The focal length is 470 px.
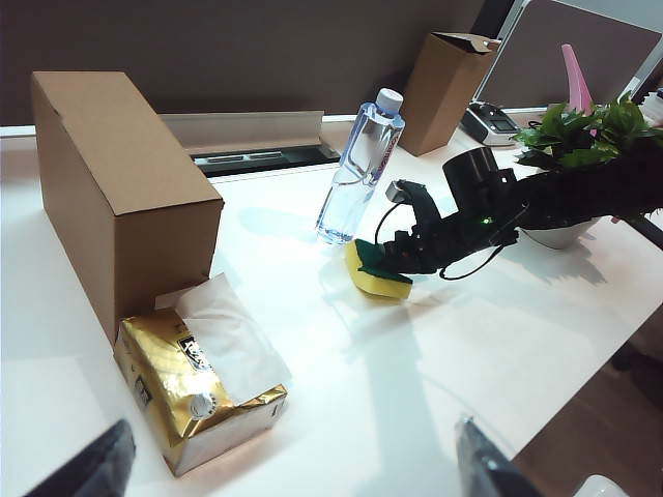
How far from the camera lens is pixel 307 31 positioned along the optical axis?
810 millimetres

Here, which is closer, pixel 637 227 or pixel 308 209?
pixel 308 209

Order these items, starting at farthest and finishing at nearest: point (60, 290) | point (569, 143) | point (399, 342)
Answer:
point (569, 143)
point (399, 342)
point (60, 290)

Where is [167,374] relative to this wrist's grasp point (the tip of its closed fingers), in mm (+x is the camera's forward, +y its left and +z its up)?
(303, 136, -67)

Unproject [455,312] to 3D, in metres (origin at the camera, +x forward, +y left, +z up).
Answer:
(0.679, -0.166, -0.090)

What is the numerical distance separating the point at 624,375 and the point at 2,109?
226.9cm

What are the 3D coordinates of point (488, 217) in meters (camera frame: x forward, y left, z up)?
(0.549, -0.173, 0.037)

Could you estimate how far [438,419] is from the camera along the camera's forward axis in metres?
0.53

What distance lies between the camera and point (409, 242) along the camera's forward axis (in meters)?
0.61

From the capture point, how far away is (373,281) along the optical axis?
0.63 meters

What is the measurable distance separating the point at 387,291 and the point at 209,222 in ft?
0.96

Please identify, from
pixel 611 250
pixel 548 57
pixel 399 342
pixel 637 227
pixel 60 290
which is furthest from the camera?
pixel 548 57

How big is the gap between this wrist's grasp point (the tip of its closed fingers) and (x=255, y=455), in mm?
373

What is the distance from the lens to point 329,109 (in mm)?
981

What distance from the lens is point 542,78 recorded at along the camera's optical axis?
145.1cm

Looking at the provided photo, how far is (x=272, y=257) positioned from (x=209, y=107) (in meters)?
0.32

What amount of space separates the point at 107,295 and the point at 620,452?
1.85 m

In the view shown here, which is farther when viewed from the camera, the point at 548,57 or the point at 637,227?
the point at 548,57

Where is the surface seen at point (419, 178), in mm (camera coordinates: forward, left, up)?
(970, -162, 147)

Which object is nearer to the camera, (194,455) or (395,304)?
(194,455)

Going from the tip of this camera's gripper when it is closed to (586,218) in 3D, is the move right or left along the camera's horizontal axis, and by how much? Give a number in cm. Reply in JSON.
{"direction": "right", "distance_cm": 25.9}

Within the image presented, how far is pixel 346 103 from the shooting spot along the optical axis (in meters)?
1.00

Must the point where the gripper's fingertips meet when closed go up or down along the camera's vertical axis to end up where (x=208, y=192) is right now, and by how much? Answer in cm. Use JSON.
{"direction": "up", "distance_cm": 8.8}

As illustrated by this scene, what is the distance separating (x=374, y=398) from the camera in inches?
20.47

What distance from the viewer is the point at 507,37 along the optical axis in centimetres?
123.4

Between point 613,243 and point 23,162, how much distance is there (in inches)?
43.39

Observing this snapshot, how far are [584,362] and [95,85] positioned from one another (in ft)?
2.36
